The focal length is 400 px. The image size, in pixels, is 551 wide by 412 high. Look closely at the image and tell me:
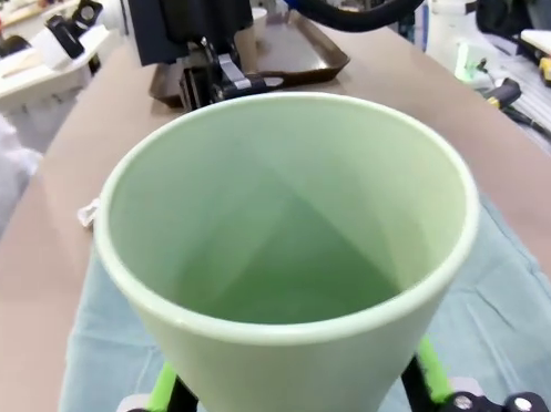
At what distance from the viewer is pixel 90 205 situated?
1.168ft

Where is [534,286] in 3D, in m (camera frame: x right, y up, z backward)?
(0.175, -0.052, -0.228)

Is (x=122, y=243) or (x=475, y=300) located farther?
(x=475, y=300)

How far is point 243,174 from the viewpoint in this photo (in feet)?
0.420

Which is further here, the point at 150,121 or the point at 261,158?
the point at 150,121

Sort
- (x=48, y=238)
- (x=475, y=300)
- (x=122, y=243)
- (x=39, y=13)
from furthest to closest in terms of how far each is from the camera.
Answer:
(x=39, y=13) → (x=48, y=238) → (x=475, y=300) → (x=122, y=243)

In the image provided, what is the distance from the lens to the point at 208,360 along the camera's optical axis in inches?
2.78

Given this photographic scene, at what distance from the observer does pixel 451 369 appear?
201mm

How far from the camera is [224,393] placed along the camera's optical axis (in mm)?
82

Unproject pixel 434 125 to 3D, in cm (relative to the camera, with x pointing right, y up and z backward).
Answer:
(17.9, 9.3, -42.5)

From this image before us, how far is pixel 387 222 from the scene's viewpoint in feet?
0.406

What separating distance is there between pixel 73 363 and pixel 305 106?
0.686ft

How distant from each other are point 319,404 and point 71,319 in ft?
0.803

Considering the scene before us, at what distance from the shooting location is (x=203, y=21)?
0.716 feet

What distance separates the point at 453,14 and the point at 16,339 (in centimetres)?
93.9

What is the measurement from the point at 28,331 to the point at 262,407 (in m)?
0.258

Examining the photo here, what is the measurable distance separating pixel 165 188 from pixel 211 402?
5.9cm

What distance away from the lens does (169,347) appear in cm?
7.7

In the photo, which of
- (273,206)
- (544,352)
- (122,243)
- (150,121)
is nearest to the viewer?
(122,243)

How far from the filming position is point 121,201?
9.2 centimetres

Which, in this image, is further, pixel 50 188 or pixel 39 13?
pixel 39 13

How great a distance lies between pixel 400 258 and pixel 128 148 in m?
0.403

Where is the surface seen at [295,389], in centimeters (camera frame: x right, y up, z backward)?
(0.4, -3.7, -7.4)
